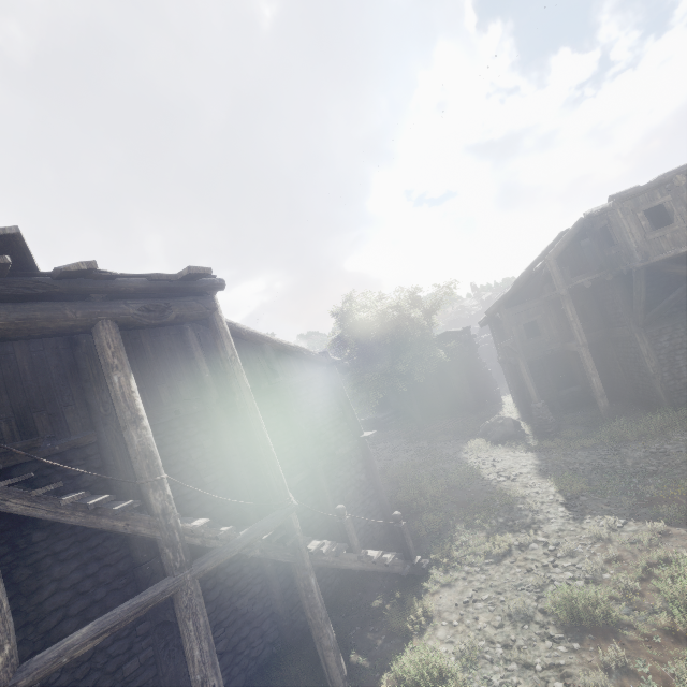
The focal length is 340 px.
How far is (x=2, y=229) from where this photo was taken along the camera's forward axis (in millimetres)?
4906

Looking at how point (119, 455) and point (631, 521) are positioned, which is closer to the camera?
point (119, 455)

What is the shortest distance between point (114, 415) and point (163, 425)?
3.59ft

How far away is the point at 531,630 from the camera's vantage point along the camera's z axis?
23.1 ft

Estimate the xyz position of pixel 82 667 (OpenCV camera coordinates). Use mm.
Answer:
(-4768, 5903, 6266)

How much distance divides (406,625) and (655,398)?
620 inches

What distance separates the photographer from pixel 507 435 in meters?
17.7

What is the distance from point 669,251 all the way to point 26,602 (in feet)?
71.1

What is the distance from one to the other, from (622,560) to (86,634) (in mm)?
10524

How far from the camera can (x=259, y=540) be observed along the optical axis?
700 cm

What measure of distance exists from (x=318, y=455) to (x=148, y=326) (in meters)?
6.37

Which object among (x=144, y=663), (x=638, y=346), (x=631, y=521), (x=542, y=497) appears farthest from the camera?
(x=638, y=346)

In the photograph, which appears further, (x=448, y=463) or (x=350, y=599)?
(x=448, y=463)

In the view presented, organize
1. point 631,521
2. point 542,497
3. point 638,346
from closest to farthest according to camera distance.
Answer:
point 631,521 < point 542,497 < point 638,346

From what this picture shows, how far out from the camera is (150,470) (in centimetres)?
606

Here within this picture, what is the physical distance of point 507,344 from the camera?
1719 centimetres

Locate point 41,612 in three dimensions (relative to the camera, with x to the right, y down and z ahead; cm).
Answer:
(-541, 481, 615)

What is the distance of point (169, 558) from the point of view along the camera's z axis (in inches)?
231

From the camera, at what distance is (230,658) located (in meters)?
7.89

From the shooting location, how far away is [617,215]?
14.2 m

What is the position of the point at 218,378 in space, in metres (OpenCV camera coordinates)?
(-3.61, 1.01, 9.91)

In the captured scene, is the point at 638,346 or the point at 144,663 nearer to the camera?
the point at 144,663

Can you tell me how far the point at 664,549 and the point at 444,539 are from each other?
17.9ft
